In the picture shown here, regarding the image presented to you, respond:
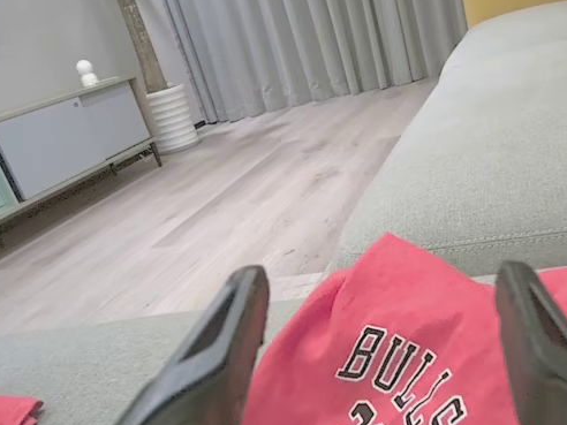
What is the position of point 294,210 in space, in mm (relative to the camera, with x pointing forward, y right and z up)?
(1867, 39, 6)

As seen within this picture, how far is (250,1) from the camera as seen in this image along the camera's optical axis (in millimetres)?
3762

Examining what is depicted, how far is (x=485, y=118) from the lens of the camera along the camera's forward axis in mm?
806

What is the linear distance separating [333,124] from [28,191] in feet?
4.638

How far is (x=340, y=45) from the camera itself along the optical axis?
364.7 centimetres

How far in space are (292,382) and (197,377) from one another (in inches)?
6.40

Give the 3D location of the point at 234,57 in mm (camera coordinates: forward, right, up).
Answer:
(3934, -312, 1033)

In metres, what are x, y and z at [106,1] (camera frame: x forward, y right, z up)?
(3.499, -0.996, 1.206)

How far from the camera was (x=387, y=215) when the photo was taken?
2.048ft

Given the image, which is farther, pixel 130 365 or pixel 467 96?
pixel 467 96

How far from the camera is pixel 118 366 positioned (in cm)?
43.1

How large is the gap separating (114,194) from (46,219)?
31.0 cm

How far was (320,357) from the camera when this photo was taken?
0.752 feet

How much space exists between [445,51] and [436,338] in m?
3.490

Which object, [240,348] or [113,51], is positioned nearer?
[240,348]

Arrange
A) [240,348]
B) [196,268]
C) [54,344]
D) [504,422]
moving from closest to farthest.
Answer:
[240,348]
[504,422]
[54,344]
[196,268]

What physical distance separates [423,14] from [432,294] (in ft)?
11.432

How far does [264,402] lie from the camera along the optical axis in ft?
0.788

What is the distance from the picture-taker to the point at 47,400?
415 millimetres

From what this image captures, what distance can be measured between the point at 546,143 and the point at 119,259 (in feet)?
5.045

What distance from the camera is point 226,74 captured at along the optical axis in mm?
4000

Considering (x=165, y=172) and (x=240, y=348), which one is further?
(x=165, y=172)

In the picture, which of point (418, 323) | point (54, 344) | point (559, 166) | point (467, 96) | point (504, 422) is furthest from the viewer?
point (467, 96)
